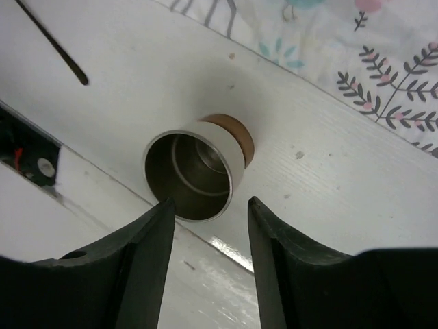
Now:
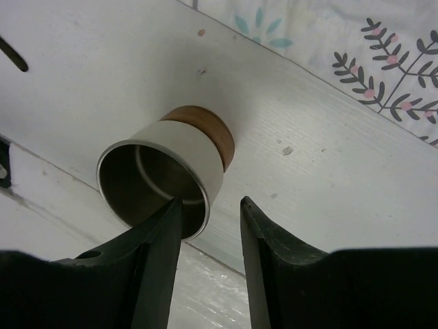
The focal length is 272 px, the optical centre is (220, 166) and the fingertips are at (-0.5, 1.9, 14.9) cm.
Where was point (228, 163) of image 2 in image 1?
[248, 161]
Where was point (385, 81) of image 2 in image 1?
[380, 95]
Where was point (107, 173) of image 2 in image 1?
[154, 159]
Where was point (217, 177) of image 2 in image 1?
[240, 169]
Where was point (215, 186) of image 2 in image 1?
[238, 177]
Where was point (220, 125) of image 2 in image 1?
[243, 130]
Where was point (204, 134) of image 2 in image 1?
[231, 134]
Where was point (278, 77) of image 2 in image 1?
[292, 92]
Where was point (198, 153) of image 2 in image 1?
[225, 145]
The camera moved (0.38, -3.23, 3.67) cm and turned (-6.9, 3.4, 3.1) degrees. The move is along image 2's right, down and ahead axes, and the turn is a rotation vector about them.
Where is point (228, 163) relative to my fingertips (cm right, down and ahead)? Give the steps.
In image 1: (248, 161)
Lens distortion: small
Corrected for the turn = (248, 161) rotated by (6.9, -3.4, -3.1) degrees = (231, 127)
Parallax in y = 127 - 163 = -36 px
Pixels from centre = 127 - 166 = -39 px
Depth = (focal length × move down - pixels from centre × move ahead) / parallax = (272 × (-3.23) - (-39) × 3.67) / (-36) = (-878.56 - (-143.13)) / (-36) = -735.43 / (-36) = 20.4 cm
Right of the camera = (x - centre x) × depth / focal length = (228 - 220) × 20.4 / 272 = 0.6 cm
Down from the camera = (y - centre y) × depth / focal length = (163 - 166) × 20.4 / 272 = -0.2 cm
Offset = (right, down, depth) - fingertips = (0.6, -0.2, 20.4) - (-0.5, 1.9, 14.9) = (1.1, -2.1, 5.5) cm
Between the fingers? no
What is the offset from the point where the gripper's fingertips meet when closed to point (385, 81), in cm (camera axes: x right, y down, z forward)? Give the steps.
In image 1: (380, 95)
Lens distortion: small
Corrected for the turn = (380, 95) rotated by (6.9, -3.4, -3.1) degrees = (360, 53)
Parallax in y = 53 - 81 = -28 px
Pixels from centre = 53 - 166 = -113 px
Depth = (focal length × move down - pixels from centre × move ahead) / parallax = (272 × (-3.23) - (-113) × 3.67) / (-28) = (-878.56 - (-414.71)) / (-28) = -463.85 / (-28) = 16.6 cm
Right of the camera ≈ 10.3 cm
Down from the camera ≈ -5.3 cm
Offset = (right, down, depth) - fingertips = (10.3, -5.3, 16.6) - (-0.5, 1.9, 14.9) = (10.8, -7.2, 1.7) cm
Between the fingers? no
